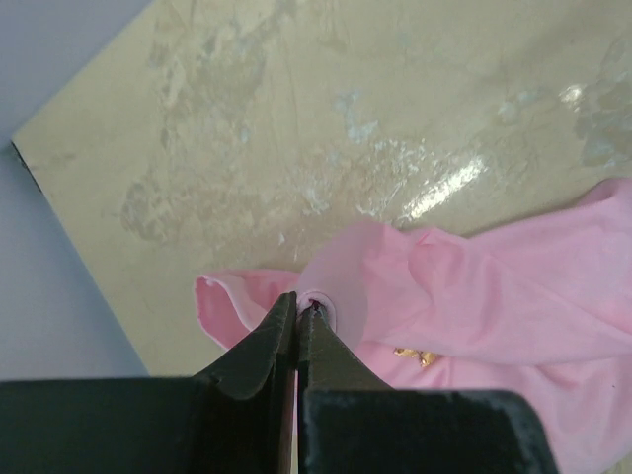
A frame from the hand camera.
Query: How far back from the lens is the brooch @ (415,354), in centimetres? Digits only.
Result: 36.2
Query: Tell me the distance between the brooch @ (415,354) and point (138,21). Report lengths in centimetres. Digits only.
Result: 48.3
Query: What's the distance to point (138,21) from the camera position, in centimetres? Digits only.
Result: 44.8
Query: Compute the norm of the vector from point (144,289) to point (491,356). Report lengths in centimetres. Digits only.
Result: 36.8
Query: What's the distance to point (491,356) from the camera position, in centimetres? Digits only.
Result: 34.0
